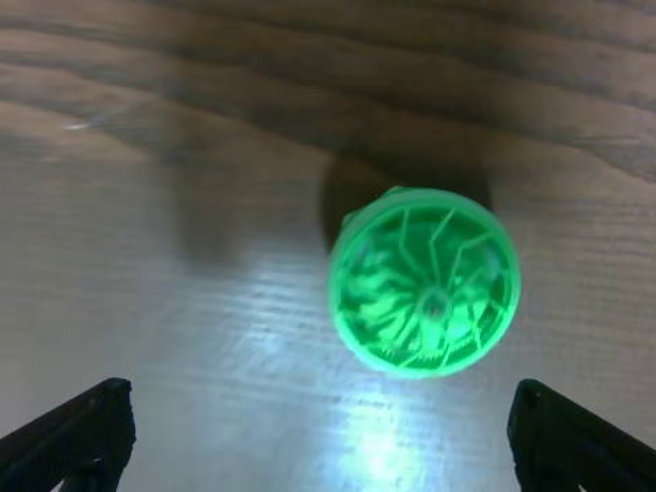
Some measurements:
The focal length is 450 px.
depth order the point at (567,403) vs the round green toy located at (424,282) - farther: the round green toy located at (424,282)
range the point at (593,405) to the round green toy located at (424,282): 9 cm
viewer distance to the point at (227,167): 13 cm
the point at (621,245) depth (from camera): 14 cm
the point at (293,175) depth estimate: 13 cm
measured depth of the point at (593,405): 15 cm
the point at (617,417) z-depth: 15 cm
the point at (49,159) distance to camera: 13 cm
